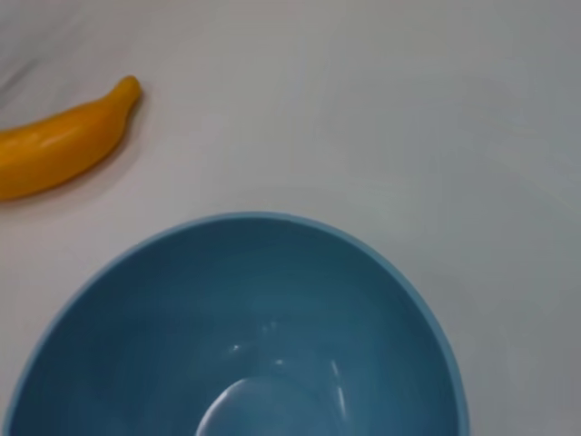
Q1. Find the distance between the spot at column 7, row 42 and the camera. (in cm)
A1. Roughly 42.2 cm.

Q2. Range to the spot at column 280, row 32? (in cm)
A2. About 36.9 cm from the camera.

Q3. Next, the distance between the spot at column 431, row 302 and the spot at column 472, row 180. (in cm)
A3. Somewhere around 7.1 cm.

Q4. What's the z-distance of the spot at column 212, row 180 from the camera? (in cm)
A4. 30.8 cm, roughly.

